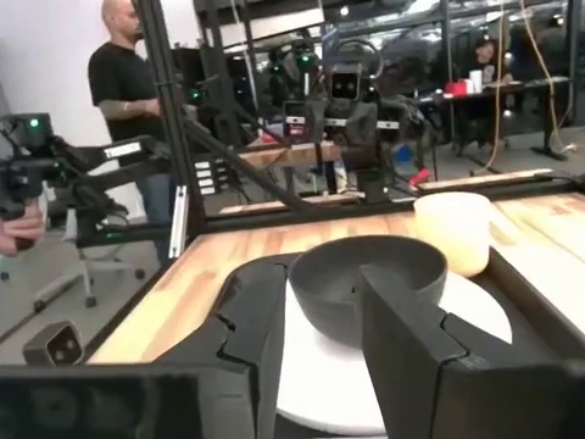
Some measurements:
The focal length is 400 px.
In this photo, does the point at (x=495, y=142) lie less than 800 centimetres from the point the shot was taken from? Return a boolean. True
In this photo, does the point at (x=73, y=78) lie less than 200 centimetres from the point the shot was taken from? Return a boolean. False
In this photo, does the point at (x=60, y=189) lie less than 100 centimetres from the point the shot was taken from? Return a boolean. True
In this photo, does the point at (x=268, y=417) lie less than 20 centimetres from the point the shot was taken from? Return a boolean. True
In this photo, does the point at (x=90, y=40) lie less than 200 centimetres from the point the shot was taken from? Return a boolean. False
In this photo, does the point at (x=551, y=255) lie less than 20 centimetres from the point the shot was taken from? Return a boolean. False
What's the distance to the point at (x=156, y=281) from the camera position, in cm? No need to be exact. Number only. 63
